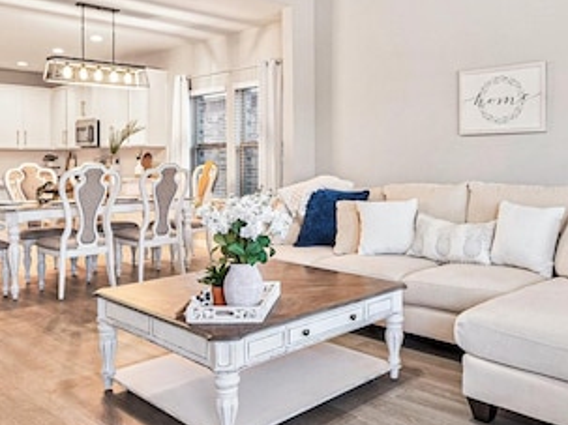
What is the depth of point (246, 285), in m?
2.314
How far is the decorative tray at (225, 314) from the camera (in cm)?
225.7
